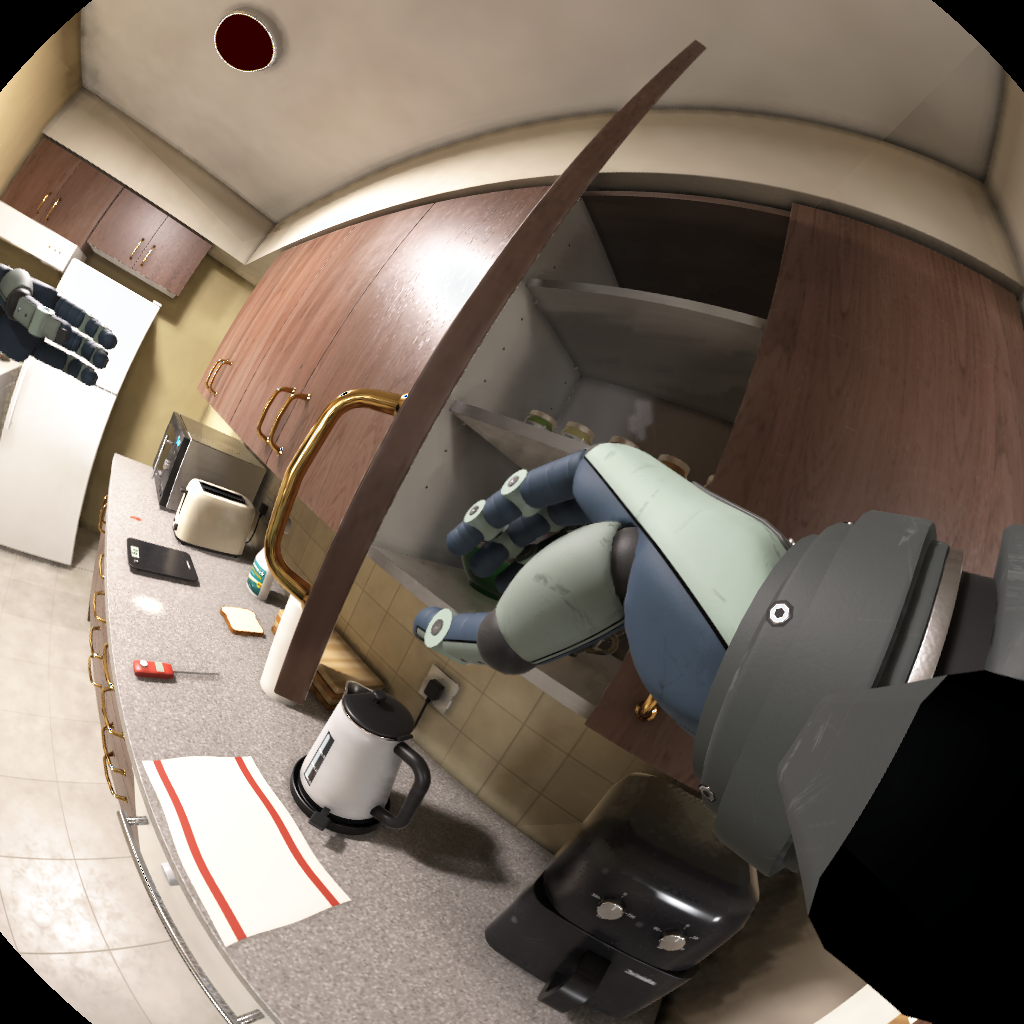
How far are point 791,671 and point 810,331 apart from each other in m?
0.476

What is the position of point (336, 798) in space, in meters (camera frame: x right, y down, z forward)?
(-0.264, 0.432, 0.452)

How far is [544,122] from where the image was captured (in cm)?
68.2

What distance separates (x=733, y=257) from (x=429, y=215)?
2.253 feet

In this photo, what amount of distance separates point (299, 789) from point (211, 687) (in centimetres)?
28.2

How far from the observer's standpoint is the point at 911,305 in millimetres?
263

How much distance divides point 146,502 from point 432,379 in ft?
5.064

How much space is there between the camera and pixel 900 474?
25.6 centimetres

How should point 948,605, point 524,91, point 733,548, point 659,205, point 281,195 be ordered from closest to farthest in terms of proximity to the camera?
point 948,605 < point 733,548 < point 659,205 < point 524,91 < point 281,195

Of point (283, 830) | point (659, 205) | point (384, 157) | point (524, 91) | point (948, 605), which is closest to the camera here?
point (948, 605)

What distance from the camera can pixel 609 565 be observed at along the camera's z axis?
0.078m

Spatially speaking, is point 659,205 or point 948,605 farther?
point 659,205

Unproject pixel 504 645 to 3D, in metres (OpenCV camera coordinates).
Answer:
(-0.002, 0.032, 0.093)

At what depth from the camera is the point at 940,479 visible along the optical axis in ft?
0.755

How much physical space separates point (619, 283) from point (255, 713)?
1.198 m

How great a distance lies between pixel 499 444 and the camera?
0.650 meters

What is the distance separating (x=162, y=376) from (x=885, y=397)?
10.755 feet

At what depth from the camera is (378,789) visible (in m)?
0.482

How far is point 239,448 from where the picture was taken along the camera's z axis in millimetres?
1447

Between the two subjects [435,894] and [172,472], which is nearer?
[435,894]

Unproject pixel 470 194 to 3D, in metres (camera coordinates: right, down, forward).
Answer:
(-0.097, -0.739, 0.721)

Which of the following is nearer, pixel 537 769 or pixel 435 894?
pixel 435 894

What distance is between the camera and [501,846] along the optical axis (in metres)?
0.577
